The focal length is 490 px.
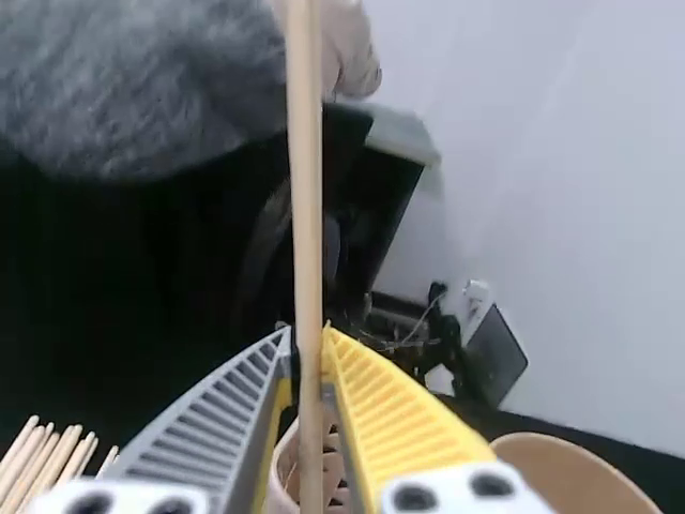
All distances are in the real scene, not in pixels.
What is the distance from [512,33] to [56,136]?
4.277 feet

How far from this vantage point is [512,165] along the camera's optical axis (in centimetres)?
140.5

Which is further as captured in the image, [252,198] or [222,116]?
[252,198]

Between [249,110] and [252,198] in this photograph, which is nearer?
[249,110]

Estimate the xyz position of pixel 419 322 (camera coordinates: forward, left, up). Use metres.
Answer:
(1.697, -0.308, -0.253)

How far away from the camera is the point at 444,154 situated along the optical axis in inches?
59.03

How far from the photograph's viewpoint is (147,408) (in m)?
0.37

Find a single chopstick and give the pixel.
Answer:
[304,161]

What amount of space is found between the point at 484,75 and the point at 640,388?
917mm

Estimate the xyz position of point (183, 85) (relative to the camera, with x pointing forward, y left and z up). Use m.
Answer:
(0.316, 0.095, 0.107)

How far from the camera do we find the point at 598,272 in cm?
100.2

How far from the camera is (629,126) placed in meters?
1.01

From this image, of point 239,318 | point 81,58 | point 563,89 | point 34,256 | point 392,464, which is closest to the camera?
point 392,464

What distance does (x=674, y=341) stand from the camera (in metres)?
0.81

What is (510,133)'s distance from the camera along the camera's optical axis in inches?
55.46

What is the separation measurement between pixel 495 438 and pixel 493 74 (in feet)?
3.89

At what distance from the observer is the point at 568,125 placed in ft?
3.93

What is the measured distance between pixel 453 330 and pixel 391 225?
0.39 m
